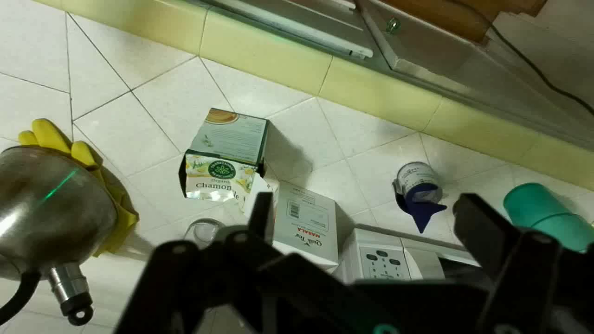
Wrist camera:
**Report x, y, z in centimeters for the kettle, relative to the camera, with axes x forward, y left, z up.**
(45.1, 31.8, -6.2)

